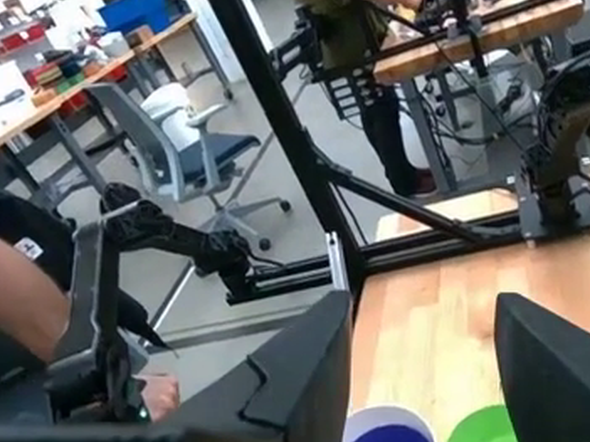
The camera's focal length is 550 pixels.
<question>How far is the surface at (x=274, y=224) from where the picture was taken?</question>
<answer>3.15 m</answer>
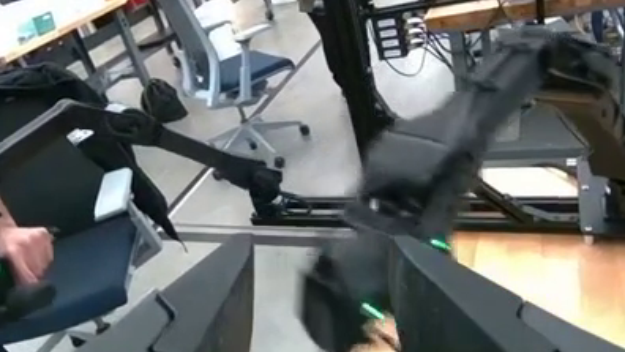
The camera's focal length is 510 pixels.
<question>How far is the surface at (x=512, y=10) from where the picture was taken?</question>
<answer>1.79 m</answer>
